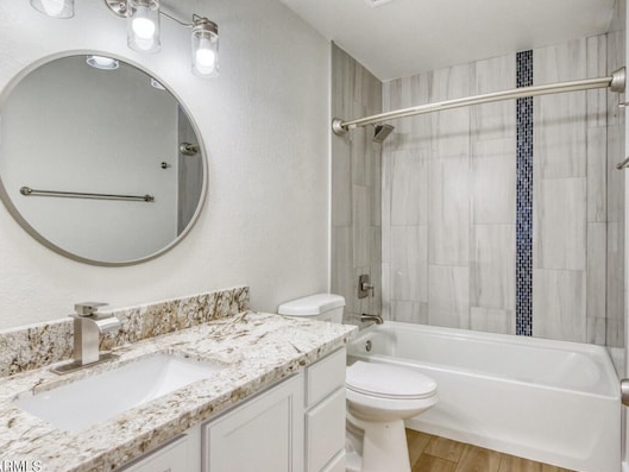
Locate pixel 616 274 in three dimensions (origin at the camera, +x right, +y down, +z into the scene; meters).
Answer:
(1.70, 0.21, 2.04)

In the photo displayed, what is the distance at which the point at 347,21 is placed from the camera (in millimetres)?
2312

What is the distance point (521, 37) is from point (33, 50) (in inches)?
105

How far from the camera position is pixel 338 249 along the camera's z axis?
2.60m

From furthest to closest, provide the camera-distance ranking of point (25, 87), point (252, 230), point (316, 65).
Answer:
1. point (316, 65)
2. point (252, 230)
3. point (25, 87)

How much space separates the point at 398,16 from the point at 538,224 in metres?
1.67

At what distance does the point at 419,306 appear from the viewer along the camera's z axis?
9.99ft

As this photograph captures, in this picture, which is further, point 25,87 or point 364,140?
point 364,140

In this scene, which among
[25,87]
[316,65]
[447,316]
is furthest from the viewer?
[447,316]

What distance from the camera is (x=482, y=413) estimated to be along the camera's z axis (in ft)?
6.88

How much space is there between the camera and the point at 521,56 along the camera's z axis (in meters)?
2.65

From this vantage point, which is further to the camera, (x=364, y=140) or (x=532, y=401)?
(x=364, y=140)

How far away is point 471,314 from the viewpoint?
9.26 ft

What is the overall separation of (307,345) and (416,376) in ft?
3.19

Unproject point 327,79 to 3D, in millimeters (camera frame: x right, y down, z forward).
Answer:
(93, -1051, 2532)

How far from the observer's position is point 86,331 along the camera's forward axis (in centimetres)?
113

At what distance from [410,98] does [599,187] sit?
5.05 ft

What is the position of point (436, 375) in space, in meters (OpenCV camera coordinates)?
(0.73, 0.83, 2.22)

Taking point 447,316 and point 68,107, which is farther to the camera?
point 447,316

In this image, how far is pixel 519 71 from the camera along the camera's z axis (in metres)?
2.67

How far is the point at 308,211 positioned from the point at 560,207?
173 cm

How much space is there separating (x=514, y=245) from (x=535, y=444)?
129 centimetres

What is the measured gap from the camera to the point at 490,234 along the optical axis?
2742mm
